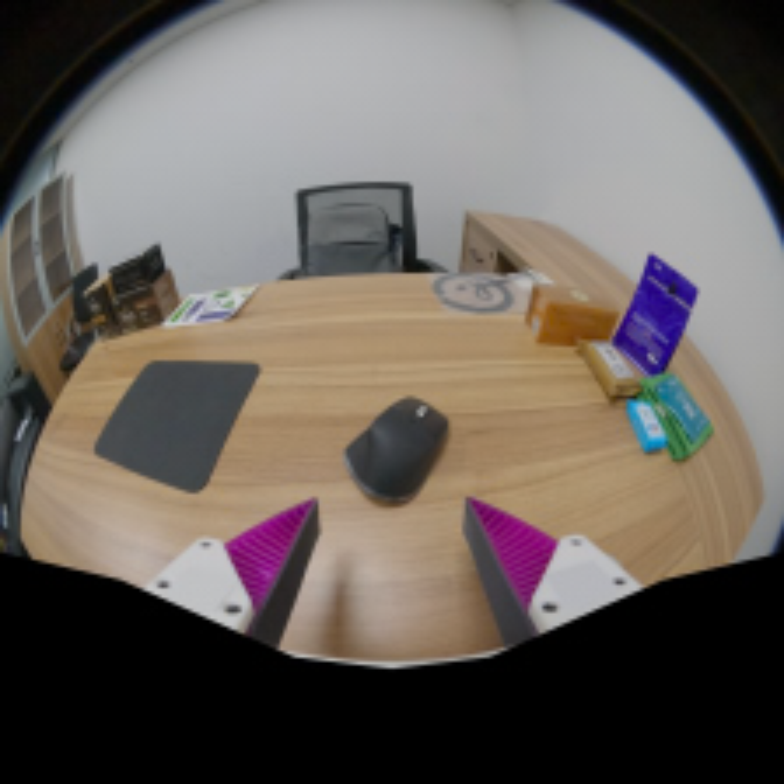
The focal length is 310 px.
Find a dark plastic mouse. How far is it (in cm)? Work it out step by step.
Position in the image: (400, 446)
Opposite edges: (371, 422), (426, 477)
Span in the image = sqrt((426 - 371)^2 + (477 - 422)^2) = 78 px
True span: about 7.0 cm
Depth = focal length * true span / span in the image = 310 * 7.0 / 78 = 27.8 cm
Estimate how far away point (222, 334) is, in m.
0.47
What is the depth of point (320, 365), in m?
0.40
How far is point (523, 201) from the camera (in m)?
1.41
